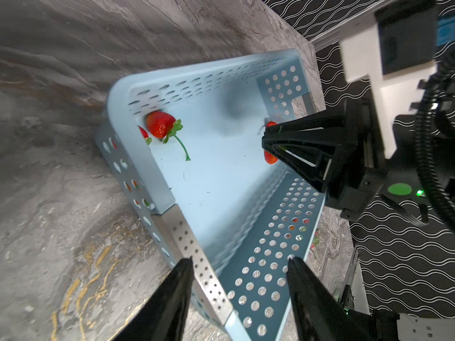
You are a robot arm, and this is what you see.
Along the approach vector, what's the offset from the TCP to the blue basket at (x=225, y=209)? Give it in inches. Projected onto the approach axis, the distance from the fingertips to the blue basket at (x=225, y=209) comes to 5.2 in.
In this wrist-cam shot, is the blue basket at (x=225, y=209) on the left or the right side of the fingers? With respect to the fingers, the blue basket at (x=225, y=209) is located on the left.
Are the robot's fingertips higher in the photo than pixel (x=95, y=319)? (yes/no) Yes.
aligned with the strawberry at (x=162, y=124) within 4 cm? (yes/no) No
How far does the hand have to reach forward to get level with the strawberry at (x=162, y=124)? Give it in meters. Looking down the gripper's axis, the fingertips are behind the strawberry at (x=162, y=124) by 0.113 m.
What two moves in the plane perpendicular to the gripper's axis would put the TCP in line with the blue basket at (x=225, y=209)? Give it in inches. To center the blue basket at (x=225, y=209) on the tool axis, the gripper moves 0.9 in left and 2.9 in down.
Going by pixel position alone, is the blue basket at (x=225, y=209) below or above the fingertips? In the picture, the blue basket at (x=225, y=209) is above the fingertips.
